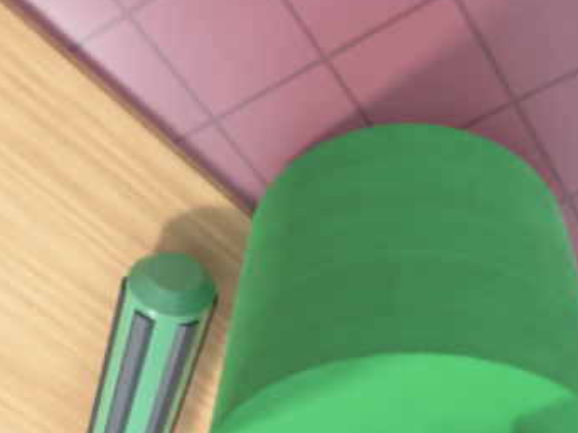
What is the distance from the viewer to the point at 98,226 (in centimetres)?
15.6

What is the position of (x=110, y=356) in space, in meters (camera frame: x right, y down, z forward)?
(-0.035, 0.027, 0.160)

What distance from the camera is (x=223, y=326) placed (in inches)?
6.66

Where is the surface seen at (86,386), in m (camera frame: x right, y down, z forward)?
(-0.046, 0.039, 0.185)

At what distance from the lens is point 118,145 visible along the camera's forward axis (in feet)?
0.472

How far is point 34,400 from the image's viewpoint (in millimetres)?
190

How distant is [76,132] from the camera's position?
143mm

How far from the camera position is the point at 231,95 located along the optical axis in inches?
5.44

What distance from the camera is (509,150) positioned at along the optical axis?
0.140 meters

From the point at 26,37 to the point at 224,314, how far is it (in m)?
0.067

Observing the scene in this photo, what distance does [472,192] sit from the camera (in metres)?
0.121
